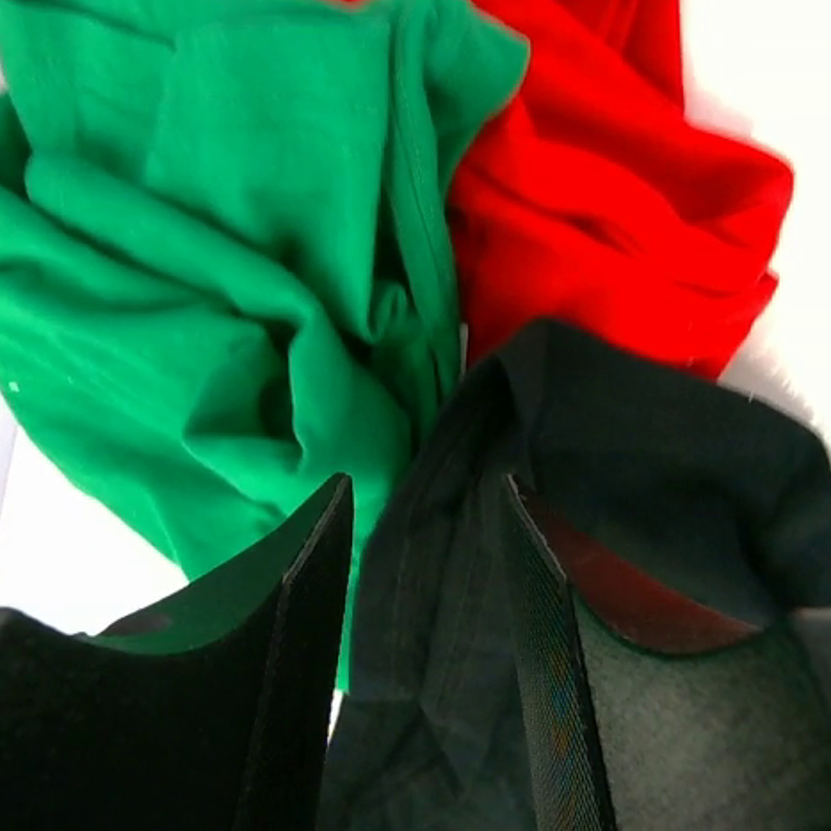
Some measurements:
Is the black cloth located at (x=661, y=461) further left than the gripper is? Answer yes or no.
No.
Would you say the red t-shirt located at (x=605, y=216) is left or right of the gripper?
Right.
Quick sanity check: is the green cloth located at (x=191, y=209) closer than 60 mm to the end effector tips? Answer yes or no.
No.
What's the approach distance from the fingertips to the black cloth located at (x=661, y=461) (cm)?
Around 3.3 cm.
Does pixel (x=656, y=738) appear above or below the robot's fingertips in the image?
Below.
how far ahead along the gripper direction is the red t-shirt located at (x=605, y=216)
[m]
Around 0.052 m.
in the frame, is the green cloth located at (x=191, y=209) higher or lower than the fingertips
Higher.
